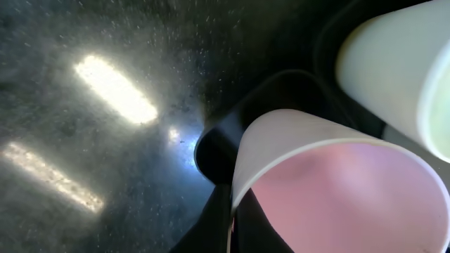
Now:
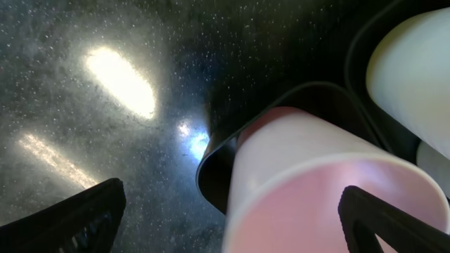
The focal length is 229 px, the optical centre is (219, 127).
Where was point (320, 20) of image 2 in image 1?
[295, 22]
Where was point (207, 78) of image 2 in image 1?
[202, 72]
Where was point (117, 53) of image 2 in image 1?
[123, 51]
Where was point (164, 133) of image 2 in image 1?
[164, 122]
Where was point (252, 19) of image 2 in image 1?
[238, 21]
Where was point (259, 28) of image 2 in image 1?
[244, 29]
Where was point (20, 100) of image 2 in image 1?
[34, 93]
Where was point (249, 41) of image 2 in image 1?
[236, 40]
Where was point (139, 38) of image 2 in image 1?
[142, 37]
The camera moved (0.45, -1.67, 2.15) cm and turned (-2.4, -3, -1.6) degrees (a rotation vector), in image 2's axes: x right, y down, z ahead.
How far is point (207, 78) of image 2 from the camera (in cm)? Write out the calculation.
Match in image 1: (202, 72)
Lens distortion: small
Without the rotation = (202, 72) rotated by (2.4, 3, 1.6) degrees = (216, 62)
Shift in y = 62 - 78 = -16 px
Pixels from centre = 62 - 127 = -65 px
Depth = (focal length * move down - pixels from centre * move ahead) / shift = (229 * (-1.67) - (-65) * 2.15) / (-16) = (-382.43 - (-139.75)) / (-16) = -242.68 / (-16) = 15.2 cm
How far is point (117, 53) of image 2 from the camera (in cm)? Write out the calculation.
Match in image 1: (123, 51)
Lens distortion: small
Without the rotation = (123, 51) rotated by (2.4, 3, 1.6) degrees = (138, 39)
Shift in x = 138 - 117 = 21 px
Pixels from centre = 138 - 219 = -81 px
Depth = (focal length * move right - pixels from centre * move ahead) / shift = (229 * 0.45 - (-81) * 2.15) / 21 = (103.05 - (-174.15)) / 21 = 277.2 / 21 = 13.2 cm
